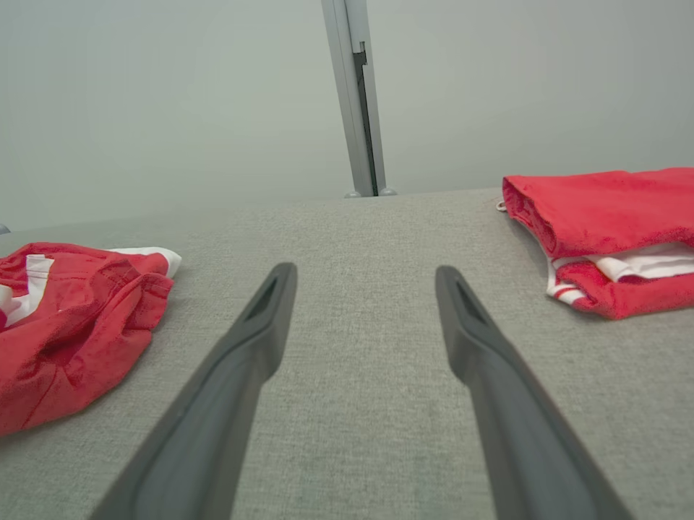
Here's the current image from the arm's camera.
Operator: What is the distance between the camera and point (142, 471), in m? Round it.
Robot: Approx. 0.05 metres.
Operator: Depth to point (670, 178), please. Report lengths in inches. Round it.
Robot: Approx. 10 inches.
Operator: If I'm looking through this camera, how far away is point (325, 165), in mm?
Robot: Approx. 690 millimetres.
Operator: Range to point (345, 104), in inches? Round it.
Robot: Approx. 24 inches.
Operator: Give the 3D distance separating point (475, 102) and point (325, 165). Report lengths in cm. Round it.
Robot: Approx. 29 centimetres.
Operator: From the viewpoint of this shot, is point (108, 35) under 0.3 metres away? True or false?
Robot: False.
